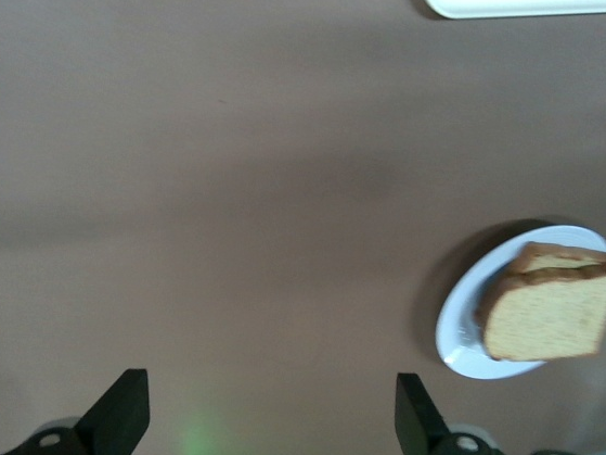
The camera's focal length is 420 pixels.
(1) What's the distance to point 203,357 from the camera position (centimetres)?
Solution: 45.3 cm or so.
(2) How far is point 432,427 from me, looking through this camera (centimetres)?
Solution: 11.5 cm, roughly.
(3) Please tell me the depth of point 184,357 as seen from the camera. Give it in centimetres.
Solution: Depth: 44.7 cm.
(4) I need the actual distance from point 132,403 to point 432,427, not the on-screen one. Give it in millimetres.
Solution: roughly 94 mm
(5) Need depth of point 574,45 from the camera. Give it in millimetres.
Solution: Point 574,45 sits about 378 mm away.
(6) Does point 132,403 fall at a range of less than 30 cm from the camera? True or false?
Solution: True.
